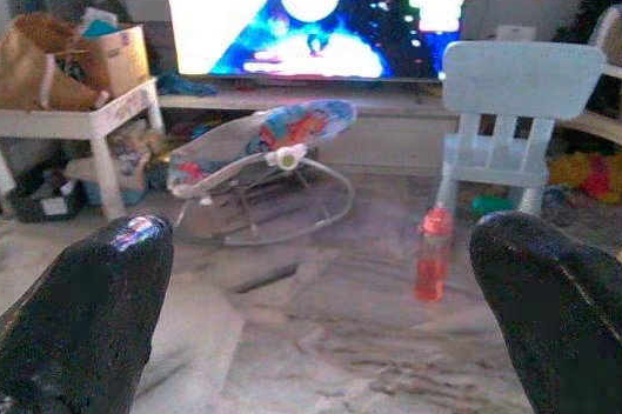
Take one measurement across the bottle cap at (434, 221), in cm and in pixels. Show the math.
Real span ≈ 7.3 cm
Edges: (427, 213), (447, 234)
Span in pixels = sqrt((447 - 427)^2 + (234 - 213)^2) = 29 px
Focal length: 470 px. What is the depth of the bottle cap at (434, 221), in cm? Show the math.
Distance = focal length * real span / span in pixels = 470 * 7.3 / 29 = 118.3 cm
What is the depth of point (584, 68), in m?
1.17
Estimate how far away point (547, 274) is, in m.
0.08
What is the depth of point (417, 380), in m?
1.07
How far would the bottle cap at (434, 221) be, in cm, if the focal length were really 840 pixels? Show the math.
Distance = focal length * real span / span in pixels = 840 * 7.3 / 29 = 211.4 cm
